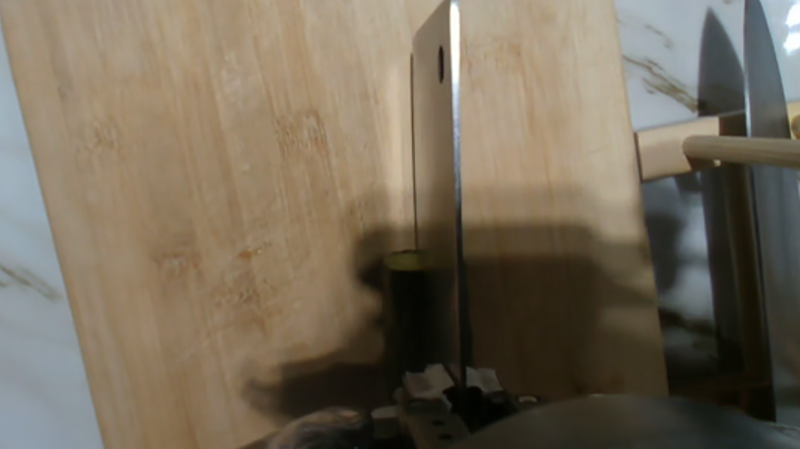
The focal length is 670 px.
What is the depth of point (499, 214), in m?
0.270
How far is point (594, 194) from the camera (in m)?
0.268
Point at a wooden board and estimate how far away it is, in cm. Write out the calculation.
Location: (211, 75)
Opposite edges: (56, 243), (628, 129)
Apparent size = sqrt((628 - 56)^2 + (243 - 129)^2) = 583 px
True size: about 23.2 cm
Distance = focal length * true size / apparent size = 670 * 23.2 / 583 = 26.7 cm
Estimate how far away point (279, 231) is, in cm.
27.4
